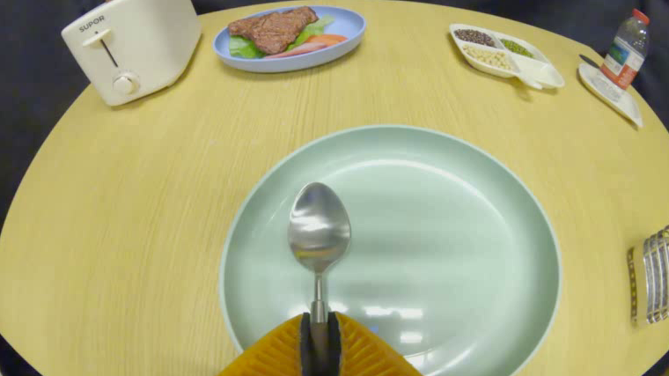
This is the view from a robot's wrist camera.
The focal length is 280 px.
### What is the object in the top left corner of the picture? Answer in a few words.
A white toaster

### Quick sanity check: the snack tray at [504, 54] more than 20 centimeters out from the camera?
Yep.

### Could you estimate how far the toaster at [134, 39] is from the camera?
19.5 centimeters.

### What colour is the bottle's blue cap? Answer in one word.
Red

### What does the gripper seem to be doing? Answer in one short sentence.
It is holding a metal spoon over a large plate.

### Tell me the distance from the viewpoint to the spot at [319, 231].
16.7 centimeters.

